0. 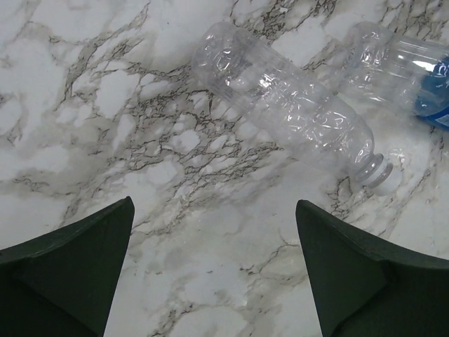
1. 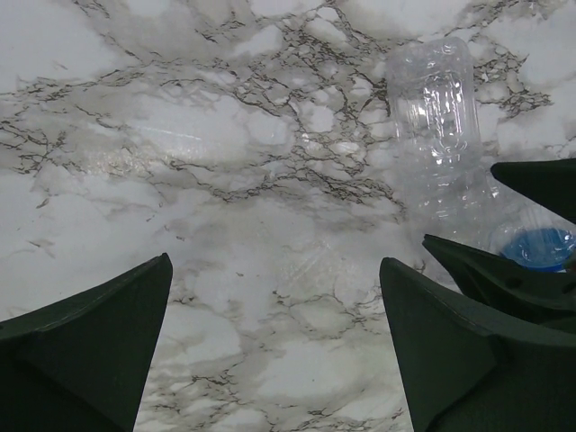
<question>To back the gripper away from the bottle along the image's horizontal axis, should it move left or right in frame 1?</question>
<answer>left</answer>
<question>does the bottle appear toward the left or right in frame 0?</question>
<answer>right</answer>
